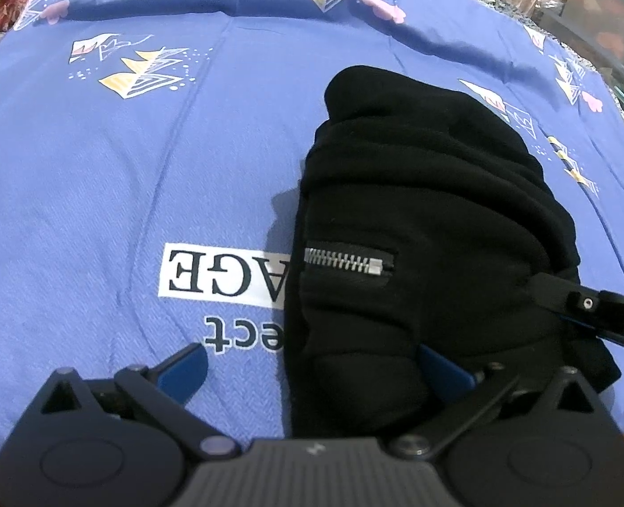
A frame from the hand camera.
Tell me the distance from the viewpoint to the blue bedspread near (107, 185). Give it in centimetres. 18.5cm
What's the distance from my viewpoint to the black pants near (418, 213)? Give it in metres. 0.132m
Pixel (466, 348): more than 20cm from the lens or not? no
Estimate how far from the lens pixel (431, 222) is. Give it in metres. 0.133m
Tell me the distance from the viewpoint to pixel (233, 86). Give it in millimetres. 281mm
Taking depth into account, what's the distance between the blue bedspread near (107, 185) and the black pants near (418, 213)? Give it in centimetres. 18.7cm
